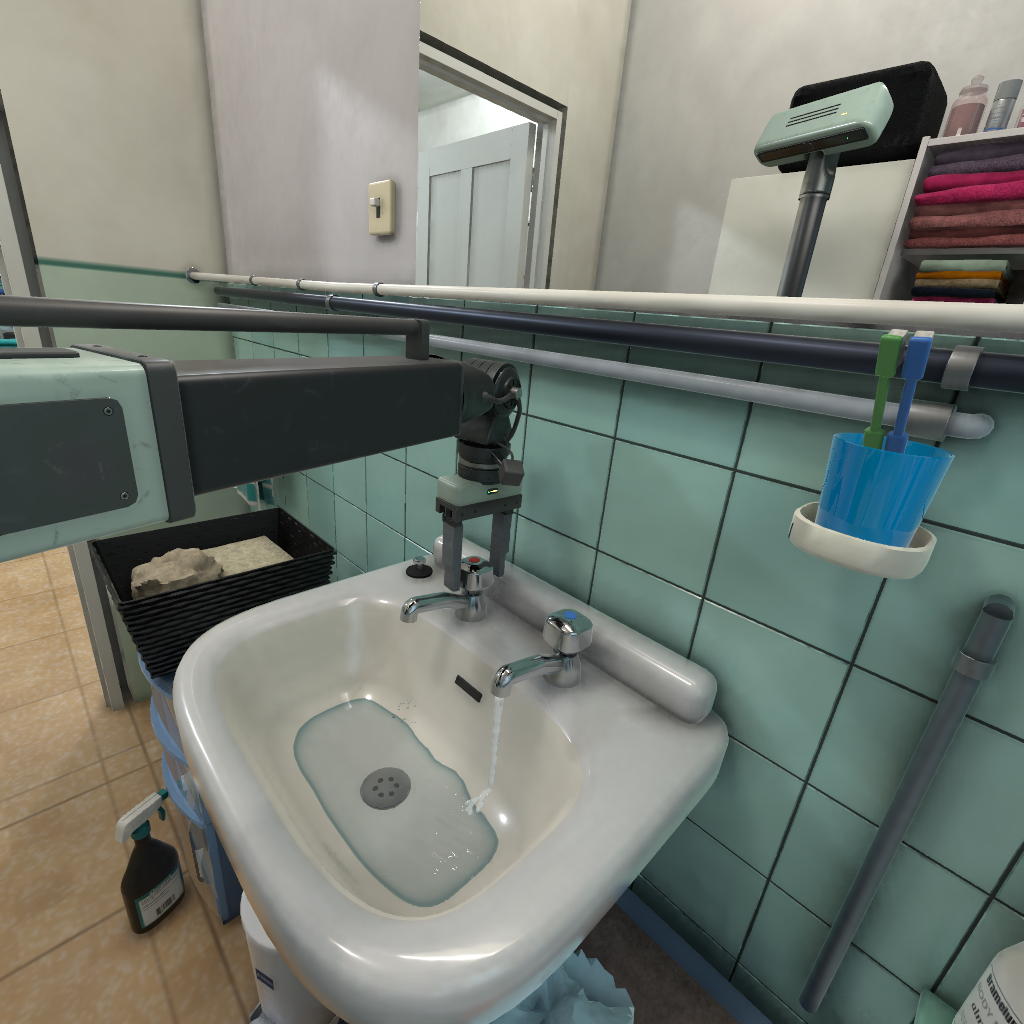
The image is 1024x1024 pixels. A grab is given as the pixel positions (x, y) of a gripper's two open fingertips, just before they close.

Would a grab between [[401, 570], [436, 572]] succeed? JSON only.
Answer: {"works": true}

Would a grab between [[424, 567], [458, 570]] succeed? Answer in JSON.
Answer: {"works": false, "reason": "finger_hits_object"}

